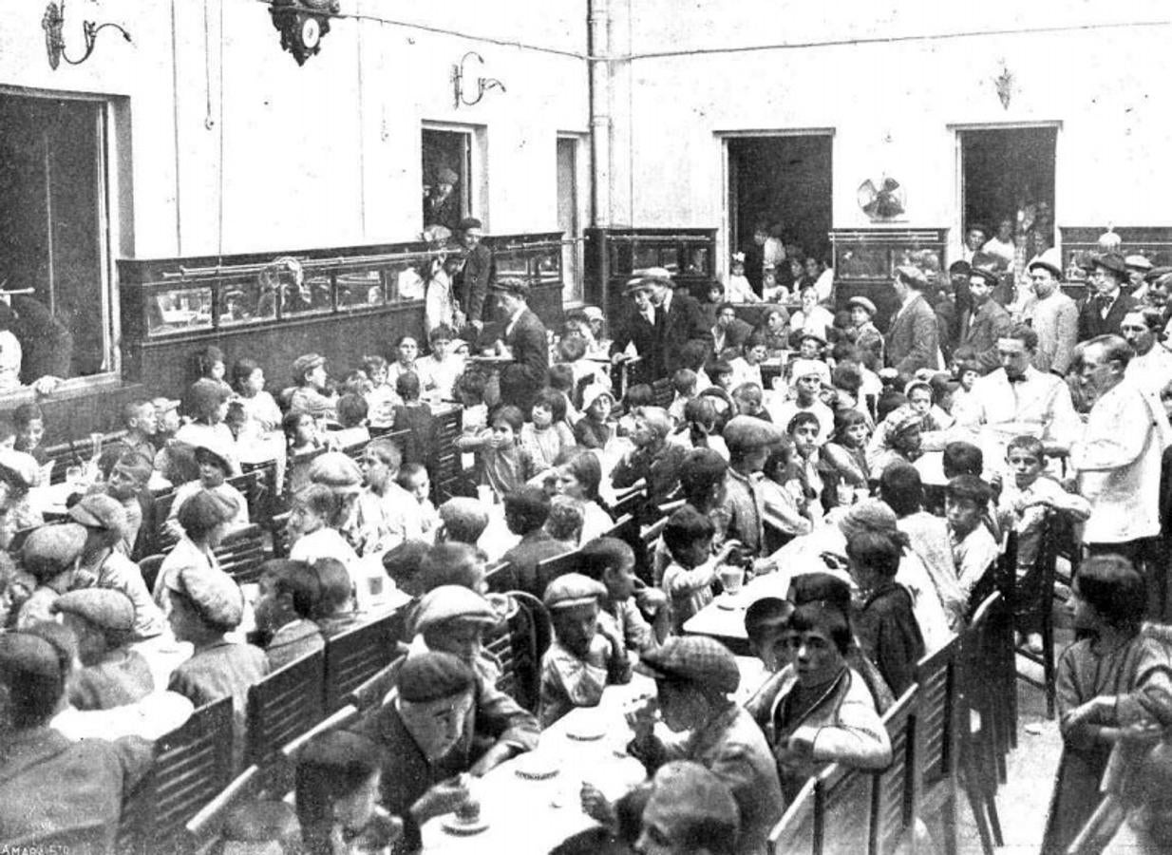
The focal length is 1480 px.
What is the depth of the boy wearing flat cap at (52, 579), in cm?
521.5
